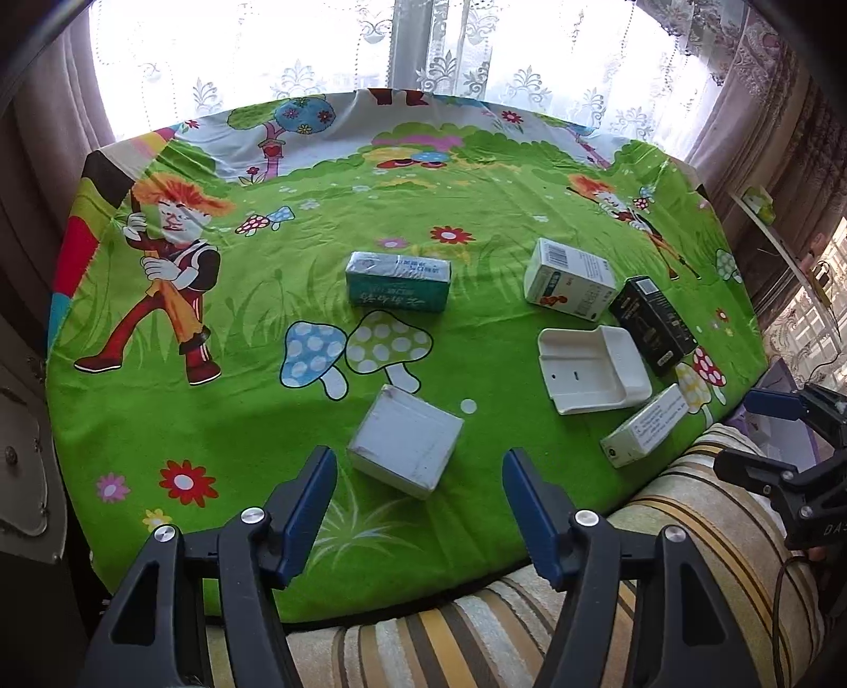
- Check whether the teal packet measures more than 80 mm from side to side. True or false?
- false
- For the green cartoon-printed cloth and the plain white square box at (404, 443), whose distance to the camera is larger?
- the green cartoon-printed cloth
- Can u tell how long the teal packet is
- 68 mm
- How far does the teal packet at (389, 280) sit from the white tray at (589, 369)?
- 159 mm
- Let me know the depth of the white tray.
- 222 mm
- What distance is the teal packet from the camera at?
- 207 mm
